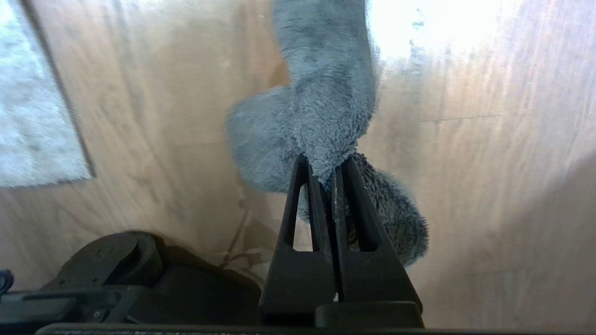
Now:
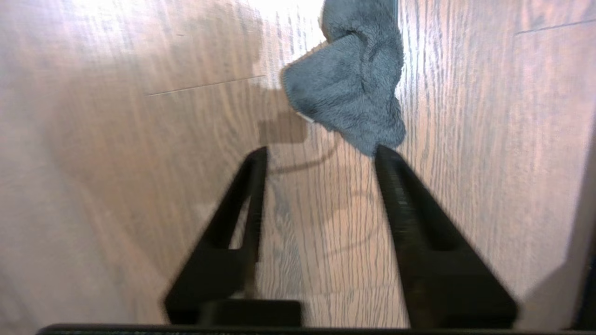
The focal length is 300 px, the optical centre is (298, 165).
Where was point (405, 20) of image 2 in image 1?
out of view
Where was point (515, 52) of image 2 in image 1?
out of view
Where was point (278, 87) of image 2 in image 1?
out of view
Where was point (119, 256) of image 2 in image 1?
[259, 65]
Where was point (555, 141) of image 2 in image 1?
out of view
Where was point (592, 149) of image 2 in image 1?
out of view
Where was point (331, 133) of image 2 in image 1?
out of view
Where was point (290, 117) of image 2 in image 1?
out of view
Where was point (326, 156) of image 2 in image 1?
out of view
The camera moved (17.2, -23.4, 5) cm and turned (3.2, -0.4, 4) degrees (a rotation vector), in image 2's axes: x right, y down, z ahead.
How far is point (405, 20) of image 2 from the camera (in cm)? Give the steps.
In image 1: out of view, so can't triangulate
Depth by eye ≈ 29.7 cm
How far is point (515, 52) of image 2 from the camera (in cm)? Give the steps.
In image 1: out of view, so can't triangulate
Depth by eye ≈ 31.4 cm
